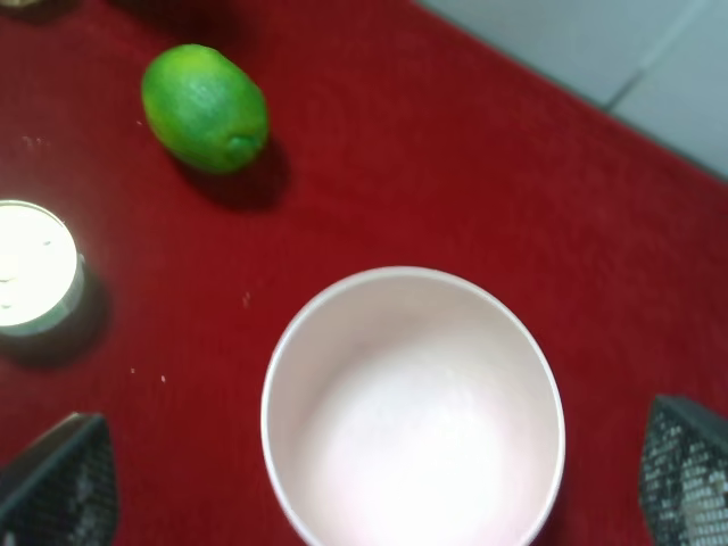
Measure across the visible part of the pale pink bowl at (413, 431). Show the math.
Physical size ≈ 14.7 cm
Opposite edges: (262, 406), (561, 406)
Apparent size = 561 - 262 = 299 px
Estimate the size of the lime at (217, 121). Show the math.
Physical size ≈ 7.7 cm
Opposite edges: (155, 59), (254, 158)
Apparent size = sqrt((254 - 155)^2 + (158 - 59)^2) = 140 px
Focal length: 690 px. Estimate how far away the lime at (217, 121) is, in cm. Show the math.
Depth = focal length * physical size / apparent size = 690 * 7.7 / 140 = 38.0 cm
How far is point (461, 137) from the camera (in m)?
0.48
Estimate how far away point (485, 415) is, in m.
0.39
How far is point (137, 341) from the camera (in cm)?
38.5
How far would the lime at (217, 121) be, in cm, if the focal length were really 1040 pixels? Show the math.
Depth = focal length * physical size / apparent size = 1040 * 7.7 / 140 = 57.2 cm
